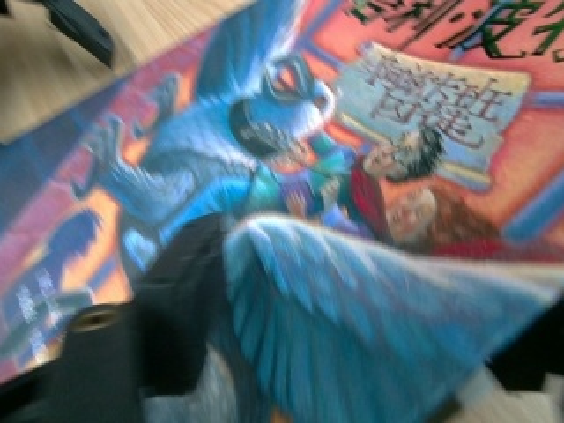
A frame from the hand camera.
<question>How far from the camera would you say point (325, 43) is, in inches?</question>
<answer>It's roughly 5.6 inches from the lens.</answer>
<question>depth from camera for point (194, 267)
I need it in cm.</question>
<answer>That's 7.6 centimeters.</answer>
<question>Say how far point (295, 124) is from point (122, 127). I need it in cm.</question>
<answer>My estimate is 7.0 centimeters.</answer>
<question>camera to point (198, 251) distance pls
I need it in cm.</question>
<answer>Roughly 8.1 centimeters.</answer>
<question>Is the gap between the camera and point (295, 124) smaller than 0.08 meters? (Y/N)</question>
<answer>N</answer>
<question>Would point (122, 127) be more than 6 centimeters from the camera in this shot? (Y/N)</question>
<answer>Y</answer>
